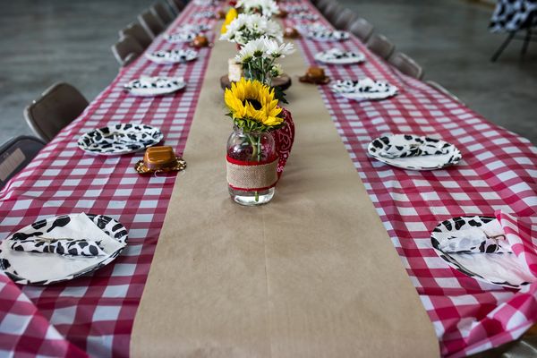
> Set the gripper width for the burlap ribbon on jar @ x=251, y=174: how wide is it? Use m. Reply in plain English.
Looks like 0.06 m.
> Quick one: is the glass mason jar @ x=251, y=166 under 0.2 m wide?
yes
> What would the black and white spotted napkin @ x=59, y=246 measure tip to tip? Use m. Reply in plain English.
Roughly 0.17 m at its longest.
> What is the real-world size of the glass mason jar @ x=251, y=166 at its longest? Use m. Reply in plain English.
It measures roughly 0.15 m.
